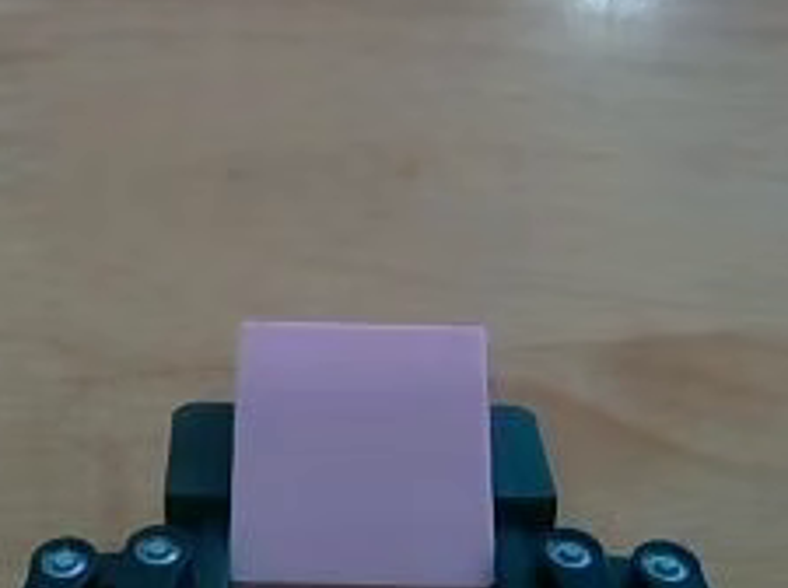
width of the pink block in scene = 3 centimetres
distance camera to the pink block = 16 centimetres
